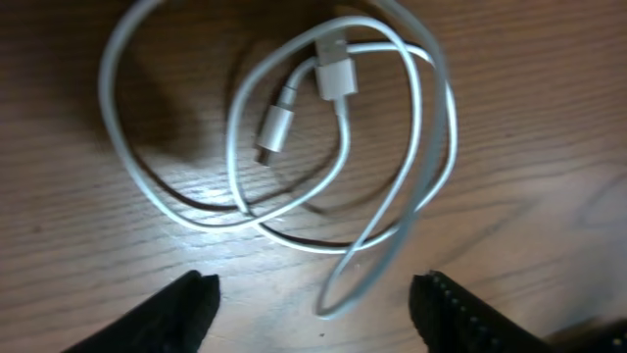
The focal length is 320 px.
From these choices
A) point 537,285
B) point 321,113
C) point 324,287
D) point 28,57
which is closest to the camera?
point 28,57

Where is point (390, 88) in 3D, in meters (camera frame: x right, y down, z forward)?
(0.032, -0.038, 0.138)

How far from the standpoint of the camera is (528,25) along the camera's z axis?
147 millimetres

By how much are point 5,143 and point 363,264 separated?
6.30 inches

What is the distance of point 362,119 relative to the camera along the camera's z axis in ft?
0.460

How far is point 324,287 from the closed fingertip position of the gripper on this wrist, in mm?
85

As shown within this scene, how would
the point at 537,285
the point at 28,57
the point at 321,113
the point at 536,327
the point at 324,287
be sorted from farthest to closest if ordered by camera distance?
1. the point at 536,327
2. the point at 537,285
3. the point at 324,287
4. the point at 321,113
5. the point at 28,57

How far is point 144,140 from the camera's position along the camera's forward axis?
0.116 m

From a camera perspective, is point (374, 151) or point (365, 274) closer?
point (374, 151)

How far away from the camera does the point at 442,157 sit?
0.163 meters

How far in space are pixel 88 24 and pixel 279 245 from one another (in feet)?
0.368

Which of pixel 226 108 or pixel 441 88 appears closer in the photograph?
pixel 226 108

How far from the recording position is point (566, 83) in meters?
0.169

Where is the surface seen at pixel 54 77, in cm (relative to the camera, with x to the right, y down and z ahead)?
(-8.3, -3.1, 10.0)

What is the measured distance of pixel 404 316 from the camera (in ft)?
0.690

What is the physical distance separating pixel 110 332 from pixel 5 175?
0.087 m

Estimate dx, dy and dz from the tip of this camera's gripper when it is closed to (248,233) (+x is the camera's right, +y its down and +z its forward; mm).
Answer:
(-30, -8, 51)

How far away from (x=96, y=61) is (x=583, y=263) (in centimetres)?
34.4

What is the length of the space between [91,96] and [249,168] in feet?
0.195

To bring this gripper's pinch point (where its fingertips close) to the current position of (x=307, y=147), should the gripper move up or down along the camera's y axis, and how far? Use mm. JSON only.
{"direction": "up", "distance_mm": 46}

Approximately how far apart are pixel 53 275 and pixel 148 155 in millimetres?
64

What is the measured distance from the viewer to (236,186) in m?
0.131

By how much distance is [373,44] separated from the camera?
126 millimetres

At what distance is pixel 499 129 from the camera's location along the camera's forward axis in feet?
0.551

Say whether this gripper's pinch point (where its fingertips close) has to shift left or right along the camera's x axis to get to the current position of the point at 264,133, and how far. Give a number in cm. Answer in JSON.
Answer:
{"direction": "left", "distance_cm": 1.9}

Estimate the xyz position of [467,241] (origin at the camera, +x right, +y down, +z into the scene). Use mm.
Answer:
(95, 40, 198)

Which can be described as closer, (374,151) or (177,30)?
(177,30)
